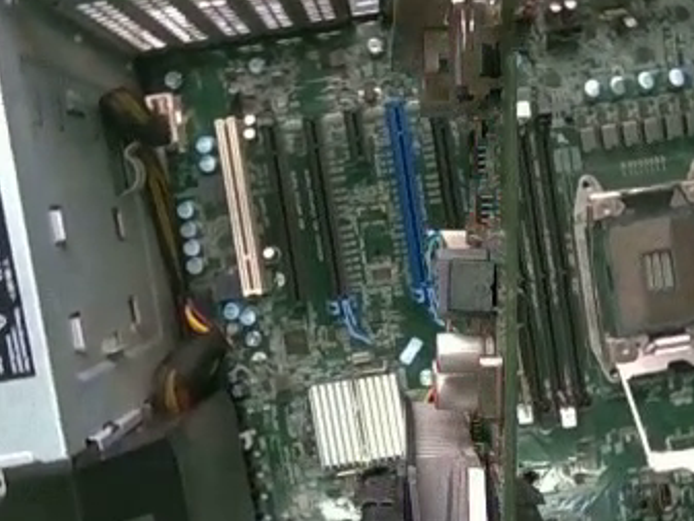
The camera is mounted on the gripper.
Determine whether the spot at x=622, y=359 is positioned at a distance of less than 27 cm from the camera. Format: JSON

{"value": false}

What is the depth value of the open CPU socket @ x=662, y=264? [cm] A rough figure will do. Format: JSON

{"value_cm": 39}

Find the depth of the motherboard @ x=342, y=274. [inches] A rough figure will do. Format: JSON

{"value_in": 16}

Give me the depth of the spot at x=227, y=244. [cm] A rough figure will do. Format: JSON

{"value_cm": 40}

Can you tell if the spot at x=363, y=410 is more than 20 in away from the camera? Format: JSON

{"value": false}

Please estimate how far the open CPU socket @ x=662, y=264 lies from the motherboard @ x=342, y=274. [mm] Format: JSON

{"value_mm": 157}

